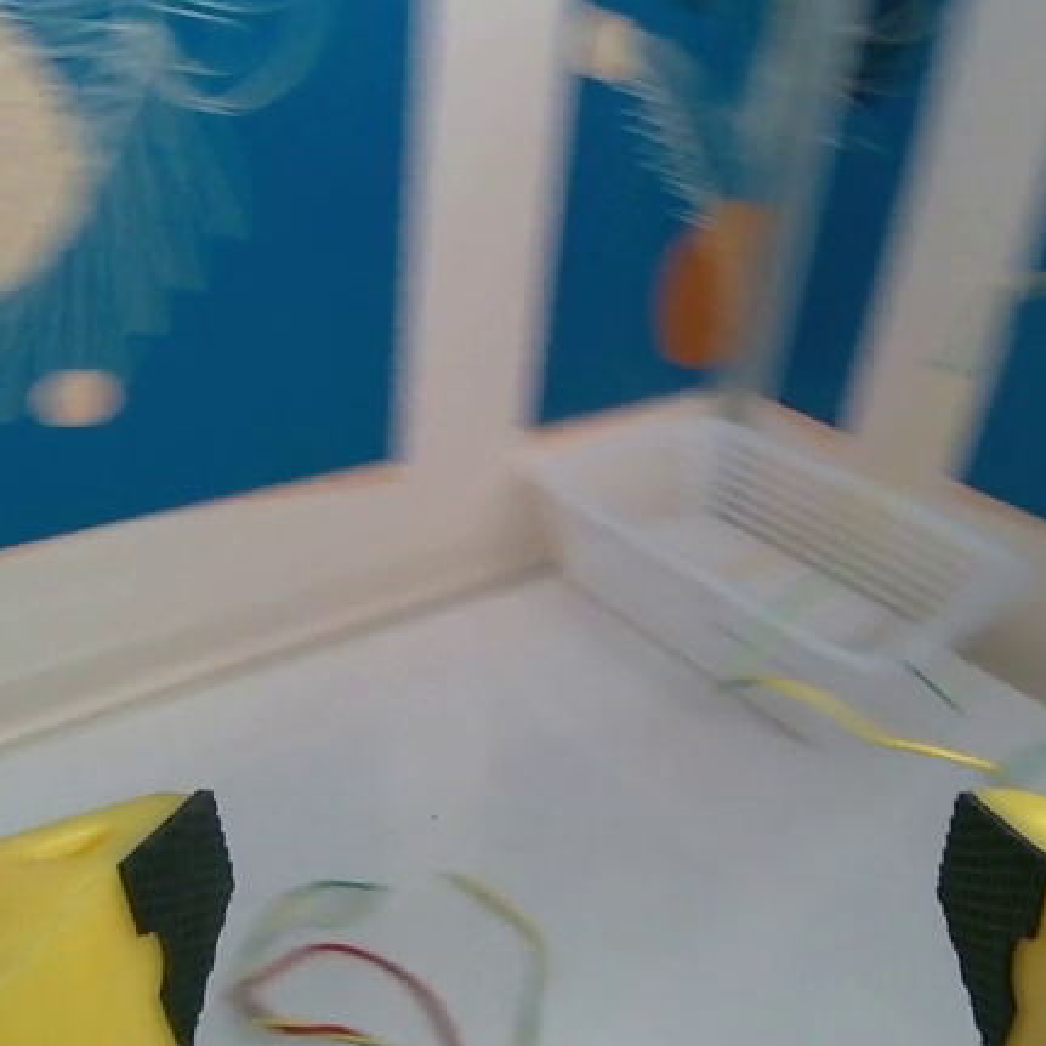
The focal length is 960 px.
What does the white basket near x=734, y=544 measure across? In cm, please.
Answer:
35.4 cm
